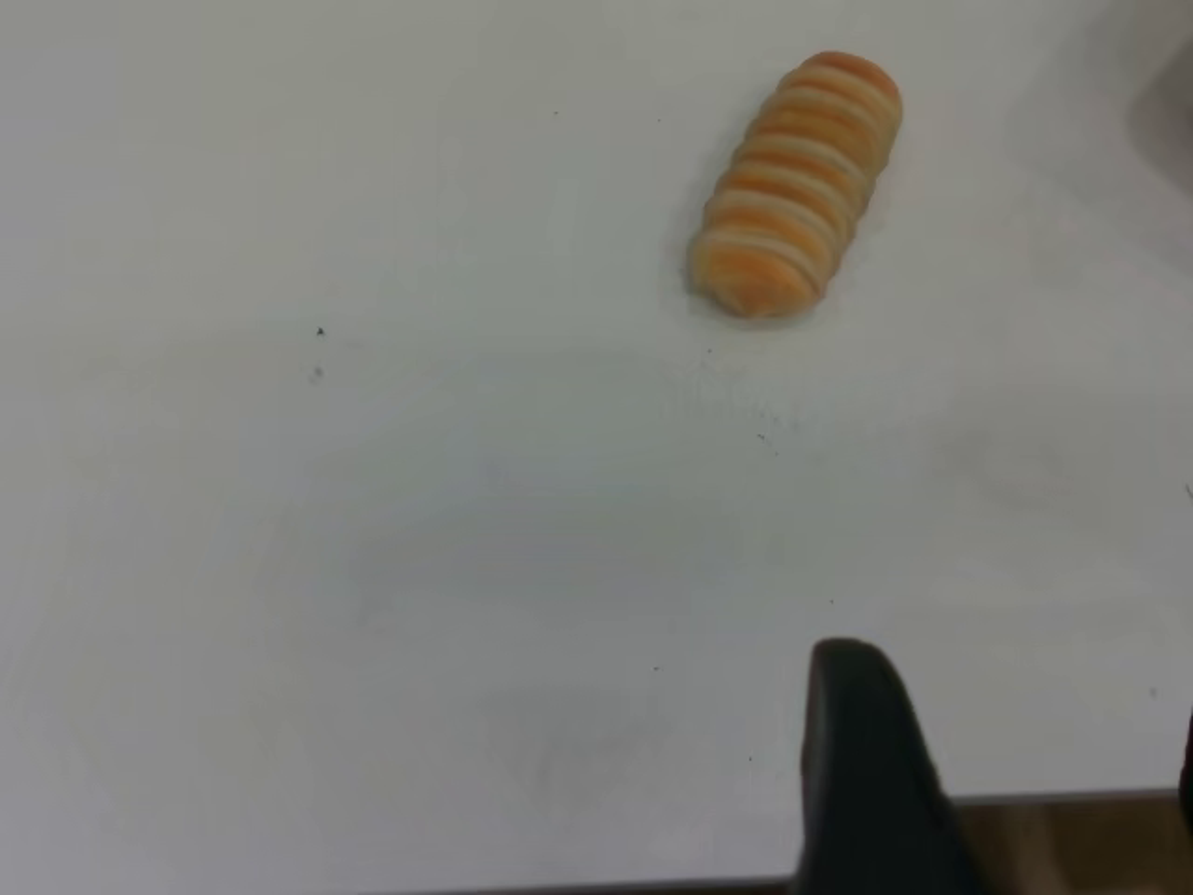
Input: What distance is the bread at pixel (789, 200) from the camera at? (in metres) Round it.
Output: 0.50 m
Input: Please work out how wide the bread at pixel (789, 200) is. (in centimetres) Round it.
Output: 6 cm
